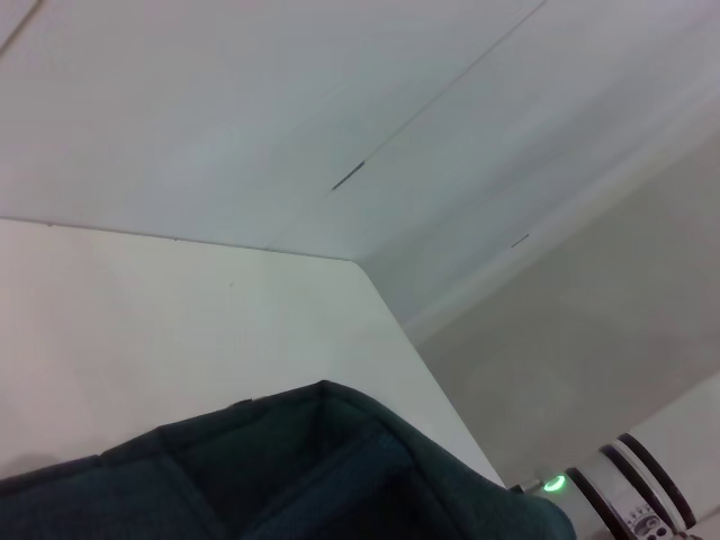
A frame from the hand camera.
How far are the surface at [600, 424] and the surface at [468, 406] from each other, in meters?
0.27 m
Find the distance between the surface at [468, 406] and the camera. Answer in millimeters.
1516 mm
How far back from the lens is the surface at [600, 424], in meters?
1.42 m
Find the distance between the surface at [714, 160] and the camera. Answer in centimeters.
133 cm
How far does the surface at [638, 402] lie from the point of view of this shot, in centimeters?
139 cm
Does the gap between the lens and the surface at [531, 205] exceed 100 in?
no
